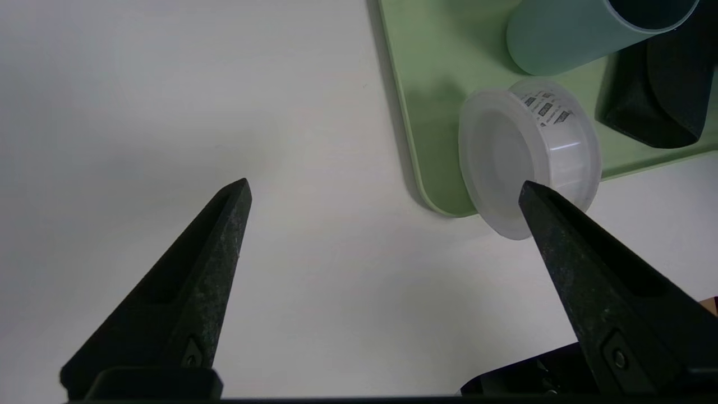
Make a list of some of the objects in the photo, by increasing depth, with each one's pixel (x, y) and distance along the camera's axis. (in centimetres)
black plastic object: [171, 321], 6.9 cm
black plastic object: [637, 333], 7.1 cm
white plastic tape spool: [535, 130], 20.0 cm
light blue cup: [544, 37], 25.6 cm
black plastic object: [659, 93], 29.3 cm
green tray: [441, 52], 29.5 cm
black plastic object: [565, 370], 32.8 cm

